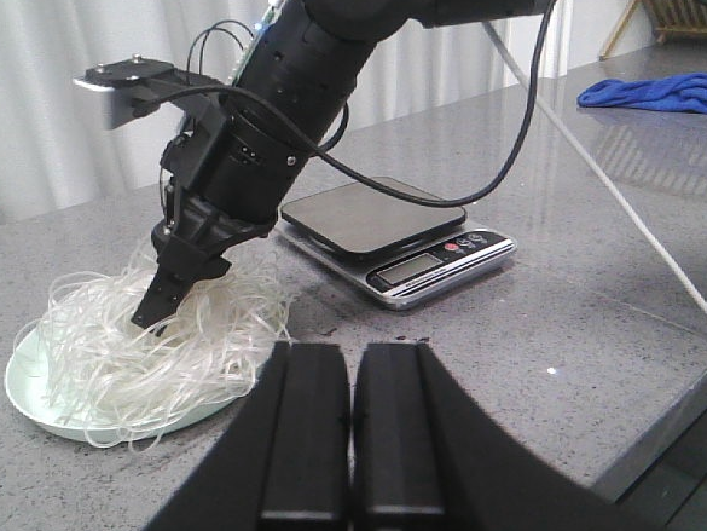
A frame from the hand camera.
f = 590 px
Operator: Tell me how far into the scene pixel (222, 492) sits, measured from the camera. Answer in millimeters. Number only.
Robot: 72
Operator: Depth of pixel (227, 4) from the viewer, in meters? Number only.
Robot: 0.765
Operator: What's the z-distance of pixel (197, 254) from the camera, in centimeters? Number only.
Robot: 34.2
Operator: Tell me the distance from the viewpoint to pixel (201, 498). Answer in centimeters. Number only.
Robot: 7.1
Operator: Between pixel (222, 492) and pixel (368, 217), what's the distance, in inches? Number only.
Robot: 18.8
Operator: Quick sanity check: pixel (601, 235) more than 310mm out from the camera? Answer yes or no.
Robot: Yes.
